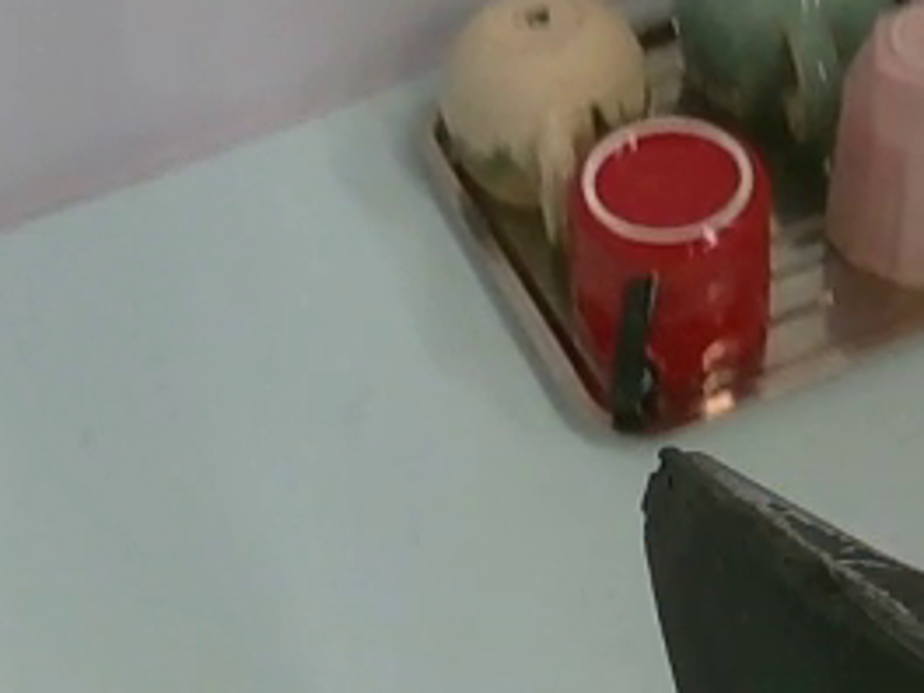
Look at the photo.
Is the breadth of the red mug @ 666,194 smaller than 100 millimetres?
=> Yes
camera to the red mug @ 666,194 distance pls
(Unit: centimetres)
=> ~57.4 centimetres
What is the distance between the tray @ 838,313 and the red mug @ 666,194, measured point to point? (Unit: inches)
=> ~4.3 inches
